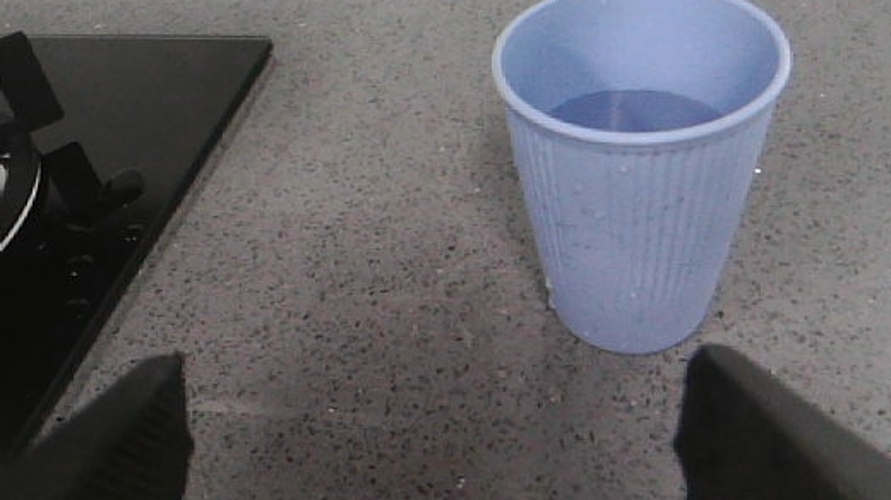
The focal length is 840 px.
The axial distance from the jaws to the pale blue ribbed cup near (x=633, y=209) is 4.4 inches.
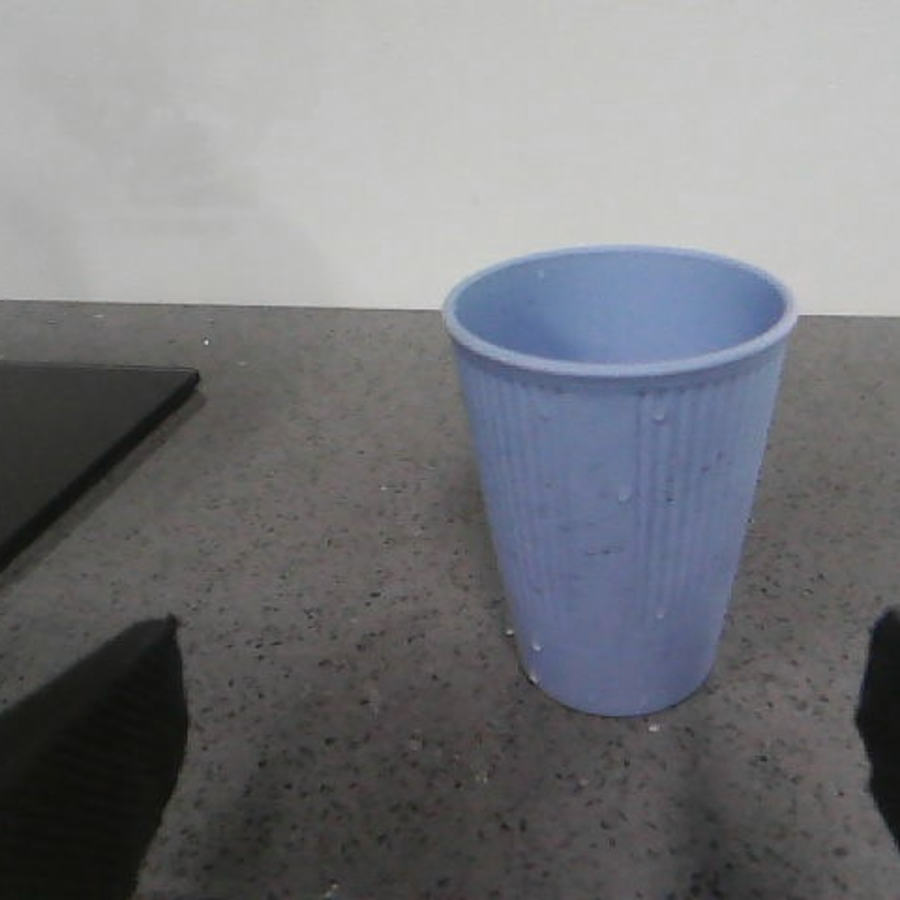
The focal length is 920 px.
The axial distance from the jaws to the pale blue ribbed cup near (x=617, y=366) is 2.9 inches.
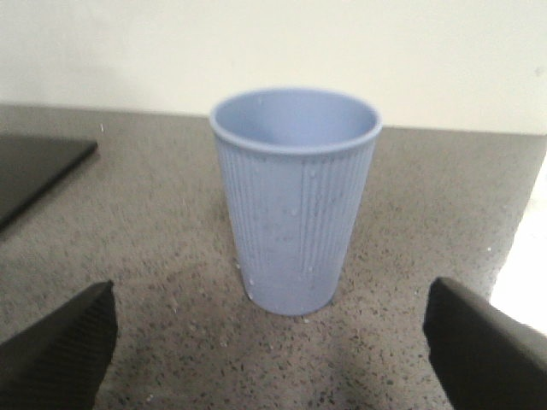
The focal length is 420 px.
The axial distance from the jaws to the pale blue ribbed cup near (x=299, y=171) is 2.6 inches.
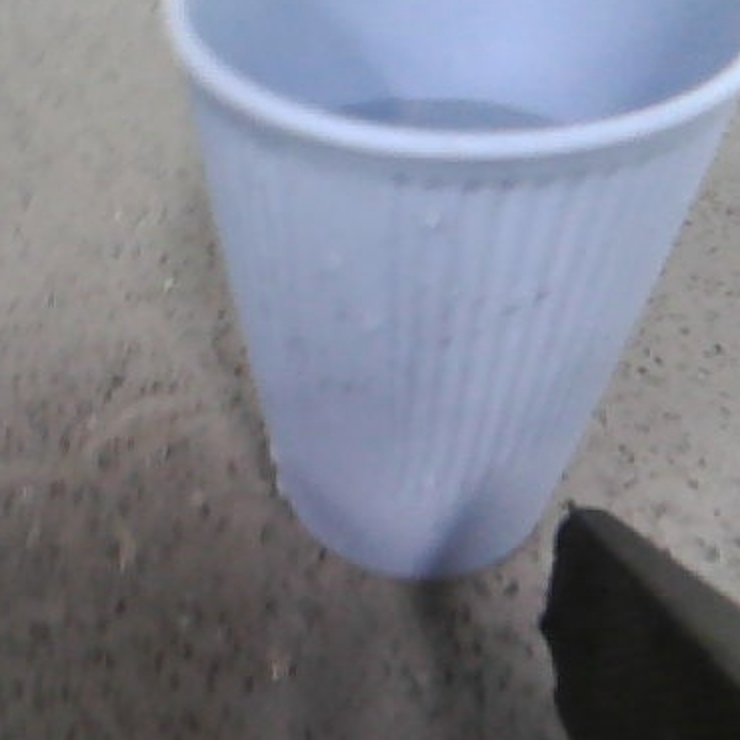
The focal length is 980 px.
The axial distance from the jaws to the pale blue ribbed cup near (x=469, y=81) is 3.4 inches.
